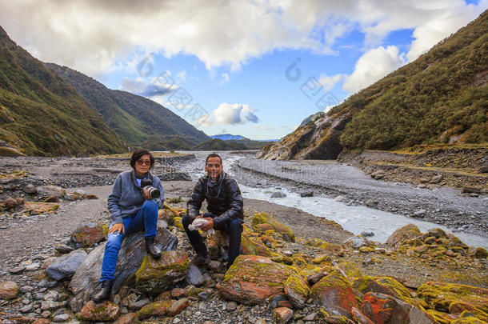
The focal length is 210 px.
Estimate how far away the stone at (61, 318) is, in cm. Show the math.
Opposite edges: (52, 319), (69, 317)
True span ≈ 24.4 cm
Apparent span = √((69 − 52)² + (319 − 317)²) = 17 px
Depth = focal length × true span ÷ apparent span = 210 × 24.4 ÷ 17 = 301.4 cm
